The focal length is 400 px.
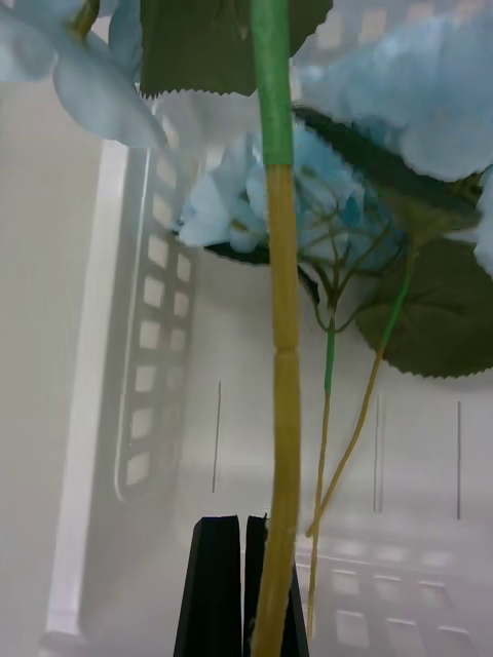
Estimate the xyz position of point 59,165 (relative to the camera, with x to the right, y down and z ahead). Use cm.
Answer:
(-15.9, -14.0, 34.3)

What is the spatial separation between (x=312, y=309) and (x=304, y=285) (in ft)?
0.061

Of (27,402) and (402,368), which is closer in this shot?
(402,368)

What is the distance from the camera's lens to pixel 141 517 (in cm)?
24.9

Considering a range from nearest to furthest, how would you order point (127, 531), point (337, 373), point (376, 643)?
1. point (376, 643)
2. point (127, 531)
3. point (337, 373)

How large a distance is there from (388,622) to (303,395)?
0.134 metres

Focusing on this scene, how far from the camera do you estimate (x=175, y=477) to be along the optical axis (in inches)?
11.20

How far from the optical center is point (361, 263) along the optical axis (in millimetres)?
261

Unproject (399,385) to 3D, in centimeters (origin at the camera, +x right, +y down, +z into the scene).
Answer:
(10.5, 3.8, 27.2)

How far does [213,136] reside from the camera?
0.304 meters

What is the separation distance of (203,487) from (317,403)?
0.099 meters

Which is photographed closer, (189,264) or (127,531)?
(127,531)

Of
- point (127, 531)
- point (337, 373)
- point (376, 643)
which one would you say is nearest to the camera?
point (376, 643)

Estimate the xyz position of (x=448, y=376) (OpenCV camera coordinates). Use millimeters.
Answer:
(132, 31, 259)

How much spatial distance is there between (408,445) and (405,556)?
0.230ft

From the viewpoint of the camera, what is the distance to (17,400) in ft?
1.053

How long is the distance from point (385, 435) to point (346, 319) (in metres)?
0.082

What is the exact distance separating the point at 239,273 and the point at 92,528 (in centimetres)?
18.7

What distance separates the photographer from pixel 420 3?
0.713 feet

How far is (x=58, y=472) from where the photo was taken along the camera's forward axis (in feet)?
1.007

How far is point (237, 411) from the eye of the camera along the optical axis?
0.286 metres

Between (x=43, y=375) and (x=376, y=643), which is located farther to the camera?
(x=43, y=375)

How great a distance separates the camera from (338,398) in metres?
0.277
